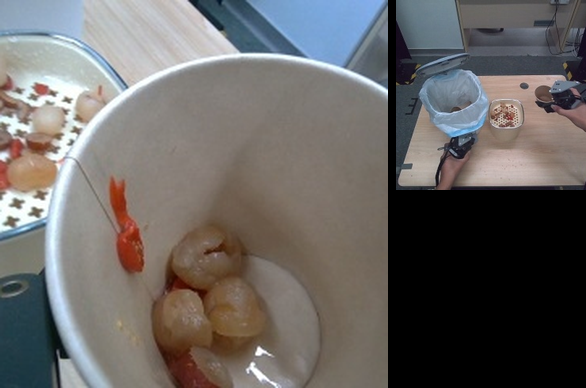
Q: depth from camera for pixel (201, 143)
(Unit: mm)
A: 108 mm.
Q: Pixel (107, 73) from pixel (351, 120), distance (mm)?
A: 182 mm.
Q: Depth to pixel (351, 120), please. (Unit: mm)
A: 87 mm.
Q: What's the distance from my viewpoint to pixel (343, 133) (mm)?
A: 90 mm.
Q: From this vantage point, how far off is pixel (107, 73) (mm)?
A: 230 mm.
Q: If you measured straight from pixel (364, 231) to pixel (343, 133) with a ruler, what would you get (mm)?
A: 27 mm.
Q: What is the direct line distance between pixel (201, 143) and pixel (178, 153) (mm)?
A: 8 mm.
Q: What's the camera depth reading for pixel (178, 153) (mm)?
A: 104 mm.
